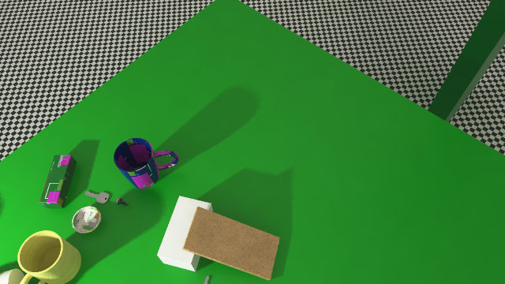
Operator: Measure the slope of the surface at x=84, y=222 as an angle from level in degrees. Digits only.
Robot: 0
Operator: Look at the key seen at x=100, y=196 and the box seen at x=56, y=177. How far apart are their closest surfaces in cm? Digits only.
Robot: 3
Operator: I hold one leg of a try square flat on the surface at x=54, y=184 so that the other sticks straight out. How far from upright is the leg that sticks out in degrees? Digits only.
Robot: 0
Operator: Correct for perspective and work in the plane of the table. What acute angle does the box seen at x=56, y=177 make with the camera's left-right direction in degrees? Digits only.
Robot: 88
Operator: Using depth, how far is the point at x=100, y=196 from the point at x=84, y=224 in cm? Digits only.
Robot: 6
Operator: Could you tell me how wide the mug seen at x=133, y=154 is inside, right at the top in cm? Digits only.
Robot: 7
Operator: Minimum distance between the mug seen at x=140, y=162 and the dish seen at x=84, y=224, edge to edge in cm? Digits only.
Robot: 8
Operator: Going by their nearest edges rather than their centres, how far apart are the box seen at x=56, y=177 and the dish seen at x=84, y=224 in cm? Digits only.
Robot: 4
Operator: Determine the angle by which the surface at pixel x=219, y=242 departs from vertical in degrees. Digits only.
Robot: 68
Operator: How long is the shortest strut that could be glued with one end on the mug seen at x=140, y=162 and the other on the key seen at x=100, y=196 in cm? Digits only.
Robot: 5
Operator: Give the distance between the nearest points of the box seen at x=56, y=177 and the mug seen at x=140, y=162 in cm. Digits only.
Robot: 11
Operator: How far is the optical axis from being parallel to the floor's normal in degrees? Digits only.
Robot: 31
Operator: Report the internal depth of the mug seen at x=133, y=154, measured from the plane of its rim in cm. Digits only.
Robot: 8
